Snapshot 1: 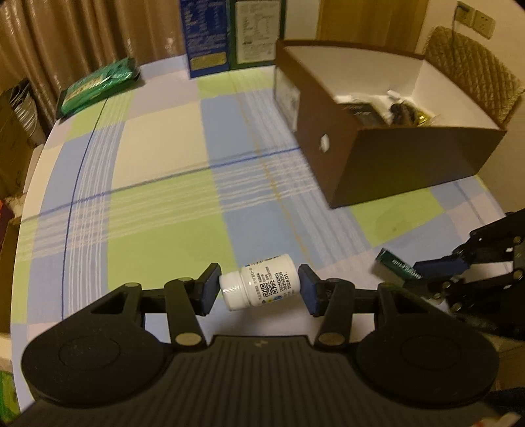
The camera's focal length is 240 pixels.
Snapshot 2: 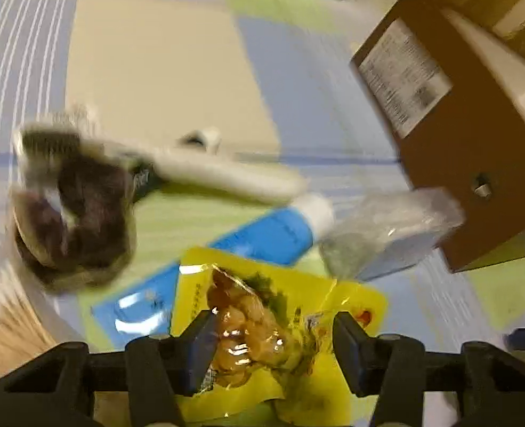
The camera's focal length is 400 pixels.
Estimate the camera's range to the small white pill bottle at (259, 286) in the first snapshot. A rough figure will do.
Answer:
Roughly 0.13 m from the viewpoint.
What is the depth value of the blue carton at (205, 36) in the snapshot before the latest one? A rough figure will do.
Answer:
Somewhere near 0.39 m.
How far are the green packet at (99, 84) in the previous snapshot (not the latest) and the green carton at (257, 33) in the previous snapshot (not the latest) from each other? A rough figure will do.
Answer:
My estimate is 0.36 m.
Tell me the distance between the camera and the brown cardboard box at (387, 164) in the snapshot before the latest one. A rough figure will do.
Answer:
The depth is 0.23 m.
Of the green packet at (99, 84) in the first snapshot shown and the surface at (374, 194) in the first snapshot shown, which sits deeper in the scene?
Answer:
I think the green packet at (99, 84) in the first snapshot shown.
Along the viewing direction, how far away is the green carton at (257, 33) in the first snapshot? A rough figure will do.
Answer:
The depth is 0.41 m.
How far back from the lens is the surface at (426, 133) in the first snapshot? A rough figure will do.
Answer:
It's roughly 0.20 m from the lens.
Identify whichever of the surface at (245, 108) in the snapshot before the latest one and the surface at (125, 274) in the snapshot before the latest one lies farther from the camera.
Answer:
The surface at (245, 108) in the snapshot before the latest one lies farther out.
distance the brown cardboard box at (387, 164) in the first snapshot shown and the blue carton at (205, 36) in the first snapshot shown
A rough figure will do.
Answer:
It's about 0.42 m.
